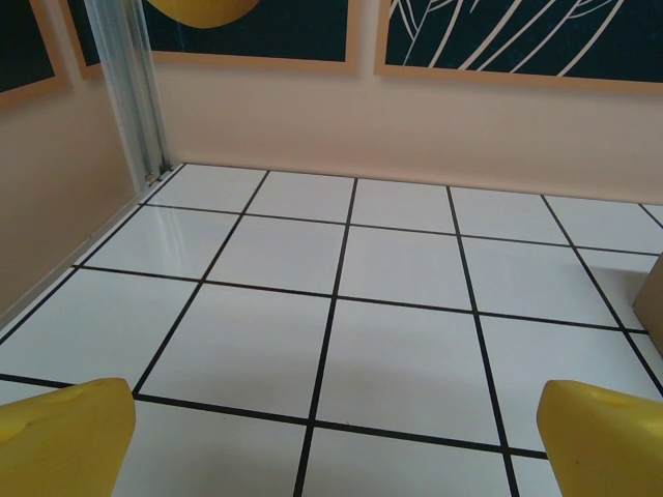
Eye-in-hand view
What forward advance puts the fingertips level with the box located at 647,305? Round it. Tell me briefly.
Estimated 7 inches.

Should the end effector go left or right so it's aligned with the box located at 647,305? Tell me briefly.
Right.

